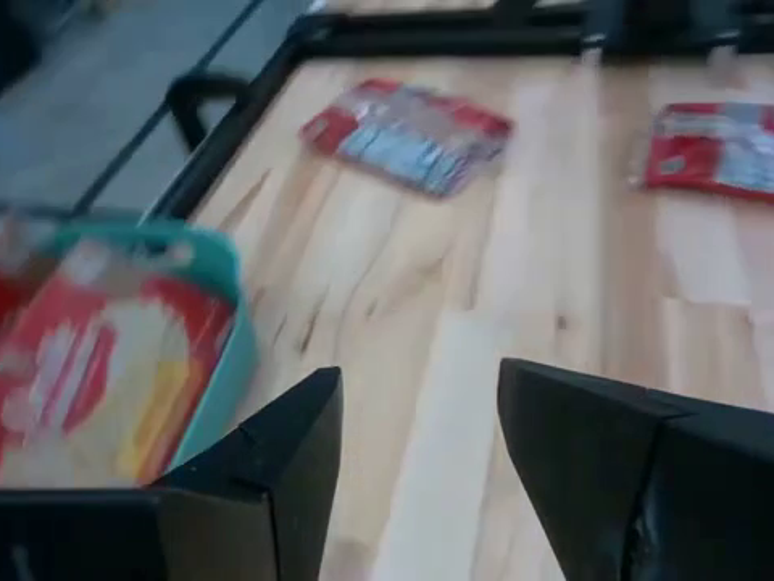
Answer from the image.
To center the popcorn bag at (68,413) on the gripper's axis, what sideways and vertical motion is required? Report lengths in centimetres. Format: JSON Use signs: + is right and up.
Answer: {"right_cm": -14.5, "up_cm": -7.4}
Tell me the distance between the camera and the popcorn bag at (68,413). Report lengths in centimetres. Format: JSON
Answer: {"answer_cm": 23.3}
